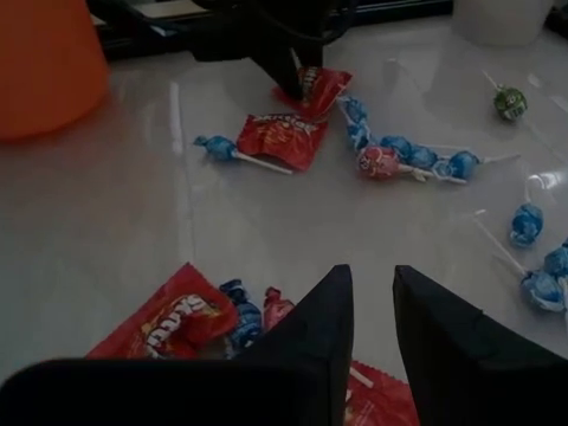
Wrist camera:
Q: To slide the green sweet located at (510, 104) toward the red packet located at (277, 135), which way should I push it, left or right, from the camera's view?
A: left
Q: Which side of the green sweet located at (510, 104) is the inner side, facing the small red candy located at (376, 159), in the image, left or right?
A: left
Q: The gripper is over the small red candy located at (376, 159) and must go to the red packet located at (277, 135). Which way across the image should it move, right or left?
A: left
